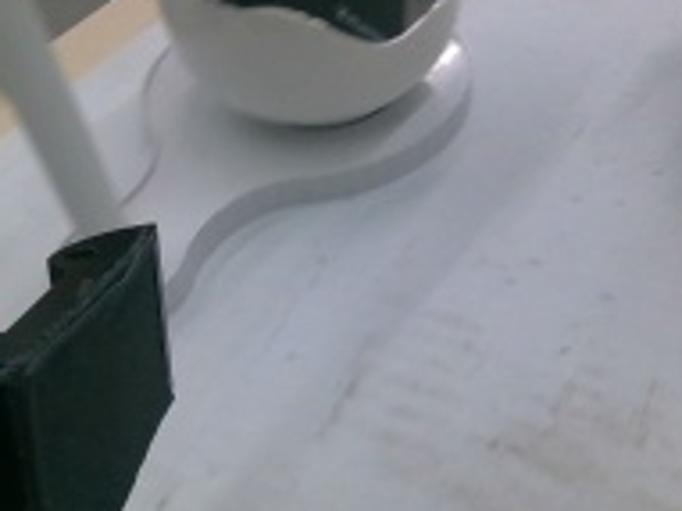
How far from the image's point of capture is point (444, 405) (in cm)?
27.3

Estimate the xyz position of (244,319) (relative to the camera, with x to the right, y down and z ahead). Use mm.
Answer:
(-38, 25, 308)

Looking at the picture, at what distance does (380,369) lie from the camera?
0.286m

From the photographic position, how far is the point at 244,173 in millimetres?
347

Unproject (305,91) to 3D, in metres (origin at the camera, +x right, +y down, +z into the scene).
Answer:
(-0.014, -0.068, 0.324)

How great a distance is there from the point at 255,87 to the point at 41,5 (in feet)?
5.524

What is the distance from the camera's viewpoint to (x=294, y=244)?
1.094 feet

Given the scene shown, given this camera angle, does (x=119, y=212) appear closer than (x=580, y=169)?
Yes

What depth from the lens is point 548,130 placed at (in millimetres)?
369

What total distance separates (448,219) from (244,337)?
10.1 cm

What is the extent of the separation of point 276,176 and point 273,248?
3.3cm

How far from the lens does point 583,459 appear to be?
0.831ft

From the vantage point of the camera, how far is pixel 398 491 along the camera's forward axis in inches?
9.93

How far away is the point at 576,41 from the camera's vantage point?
418mm

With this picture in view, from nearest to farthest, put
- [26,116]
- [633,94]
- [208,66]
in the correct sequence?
[26,116] < [208,66] < [633,94]

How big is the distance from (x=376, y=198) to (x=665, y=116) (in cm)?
14.8

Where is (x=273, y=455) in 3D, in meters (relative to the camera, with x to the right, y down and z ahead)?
(-0.023, 0.068, 0.266)

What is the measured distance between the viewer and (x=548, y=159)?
1.164 feet

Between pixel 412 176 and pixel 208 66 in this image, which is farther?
pixel 412 176

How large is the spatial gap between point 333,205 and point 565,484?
0.518 feet

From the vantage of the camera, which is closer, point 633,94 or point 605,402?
point 605,402

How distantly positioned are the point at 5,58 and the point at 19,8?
1.6 centimetres

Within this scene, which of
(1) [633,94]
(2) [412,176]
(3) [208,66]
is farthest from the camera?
(1) [633,94]
